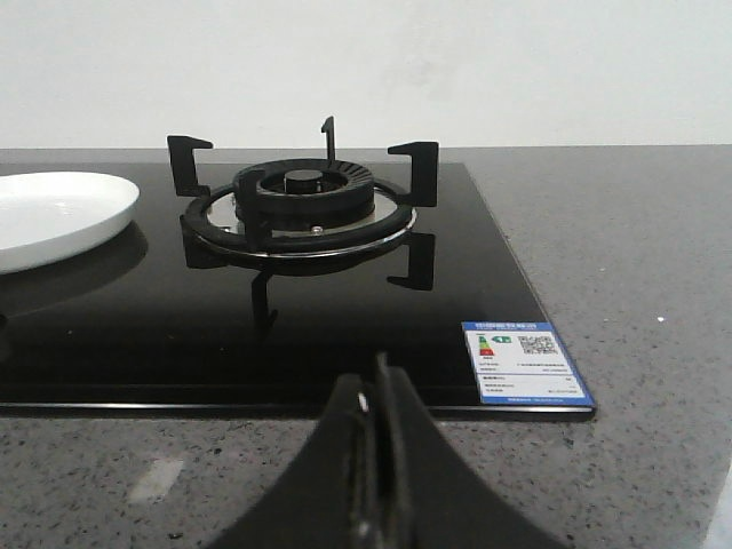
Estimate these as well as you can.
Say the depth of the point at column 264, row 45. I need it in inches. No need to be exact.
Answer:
26 in
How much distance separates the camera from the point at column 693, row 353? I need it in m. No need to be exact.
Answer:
0.28 m
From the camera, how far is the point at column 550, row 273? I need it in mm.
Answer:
367 mm
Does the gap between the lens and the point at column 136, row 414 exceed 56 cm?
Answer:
no
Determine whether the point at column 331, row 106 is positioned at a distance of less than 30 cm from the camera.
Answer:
no
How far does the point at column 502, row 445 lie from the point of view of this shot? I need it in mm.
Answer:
224 mm
